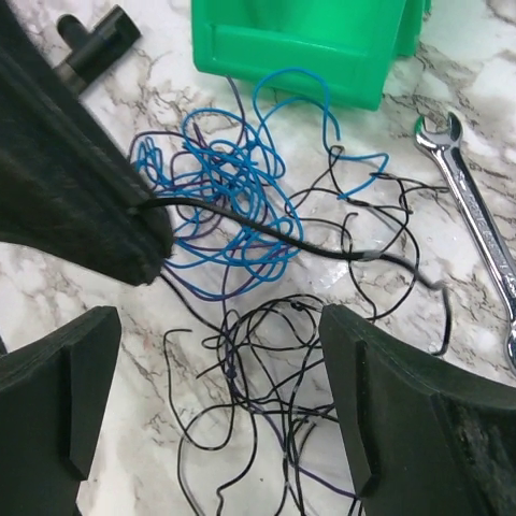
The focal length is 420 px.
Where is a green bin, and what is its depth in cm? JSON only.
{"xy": [309, 44], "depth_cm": 22.4}
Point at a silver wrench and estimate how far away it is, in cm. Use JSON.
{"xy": [491, 259], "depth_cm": 20.9}
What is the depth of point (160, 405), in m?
0.247
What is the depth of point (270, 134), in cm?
27.0
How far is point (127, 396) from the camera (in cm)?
25.5
